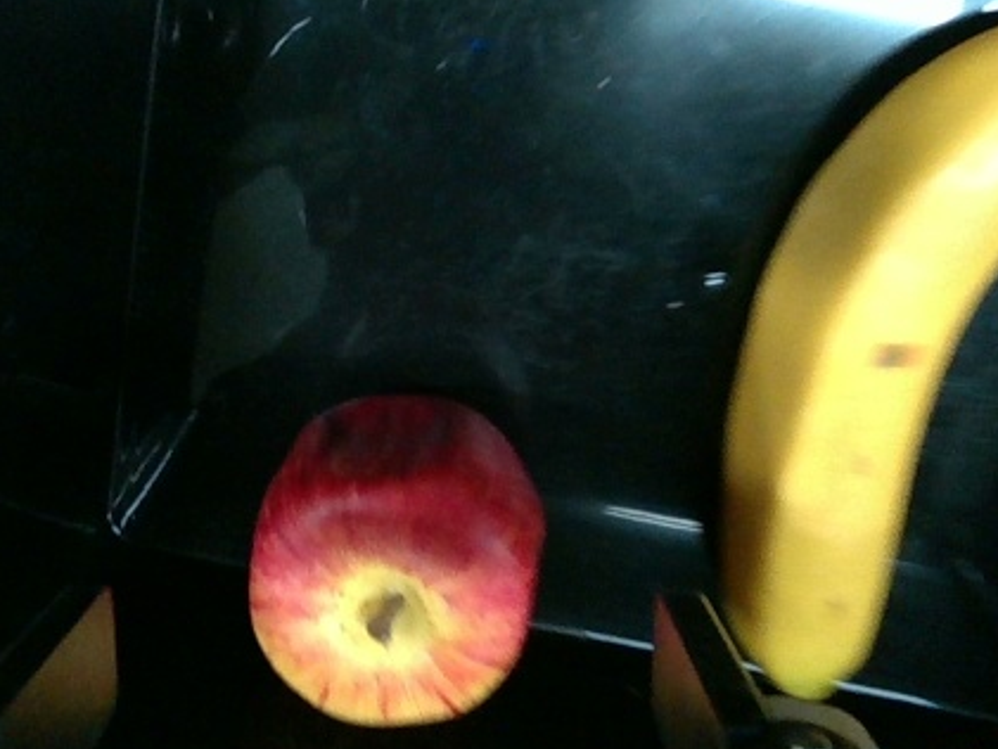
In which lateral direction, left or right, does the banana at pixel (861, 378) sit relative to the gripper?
Easy: right.
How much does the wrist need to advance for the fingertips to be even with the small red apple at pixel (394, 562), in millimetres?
27 mm from the fingertips.
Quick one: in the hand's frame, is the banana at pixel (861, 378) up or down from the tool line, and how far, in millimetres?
You'd move 40 mm up.
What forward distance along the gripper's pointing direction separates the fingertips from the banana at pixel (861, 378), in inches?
I'd say 1.5 in.
